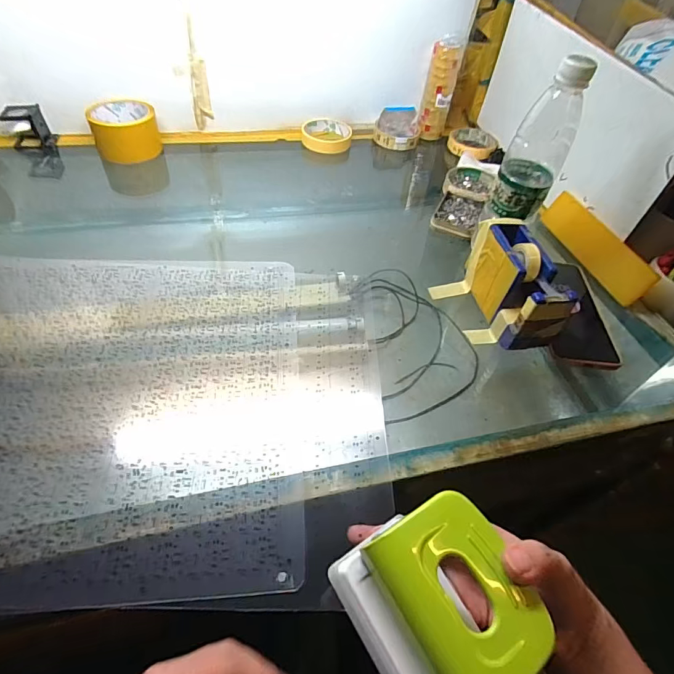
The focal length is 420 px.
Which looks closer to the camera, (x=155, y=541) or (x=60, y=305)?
(x=155, y=541)

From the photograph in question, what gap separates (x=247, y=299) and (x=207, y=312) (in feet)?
0.15

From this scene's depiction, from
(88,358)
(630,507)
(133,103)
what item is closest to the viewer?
(88,358)

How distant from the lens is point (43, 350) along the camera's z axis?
15.81 inches

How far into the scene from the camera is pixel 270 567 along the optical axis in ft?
0.97

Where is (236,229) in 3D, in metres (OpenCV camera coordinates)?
(-0.209, -0.225, 0.878)

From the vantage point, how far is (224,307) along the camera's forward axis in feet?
1.51

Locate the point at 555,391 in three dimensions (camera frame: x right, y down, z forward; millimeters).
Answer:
(336, 84, 645)

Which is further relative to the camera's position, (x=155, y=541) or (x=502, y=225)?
(x=502, y=225)

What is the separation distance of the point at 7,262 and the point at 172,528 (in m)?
0.38

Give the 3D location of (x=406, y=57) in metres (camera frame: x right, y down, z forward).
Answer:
(0.119, -0.482, 0.723)

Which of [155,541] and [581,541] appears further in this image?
[581,541]

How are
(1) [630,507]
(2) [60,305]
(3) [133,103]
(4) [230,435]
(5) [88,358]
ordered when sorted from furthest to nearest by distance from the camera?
(1) [630,507] → (3) [133,103] → (2) [60,305] → (5) [88,358] → (4) [230,435]

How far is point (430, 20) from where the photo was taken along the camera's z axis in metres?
0.69

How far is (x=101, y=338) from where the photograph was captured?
418mm

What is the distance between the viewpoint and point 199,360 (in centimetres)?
41.0

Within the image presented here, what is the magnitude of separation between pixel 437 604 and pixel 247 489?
0.547 feet

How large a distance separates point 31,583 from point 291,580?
0.567 feet

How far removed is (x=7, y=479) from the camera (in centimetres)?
32.2

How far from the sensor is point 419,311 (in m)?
0.72

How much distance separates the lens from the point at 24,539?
0.30m

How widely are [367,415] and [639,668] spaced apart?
0.811ft

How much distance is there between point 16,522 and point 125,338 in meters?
0.18
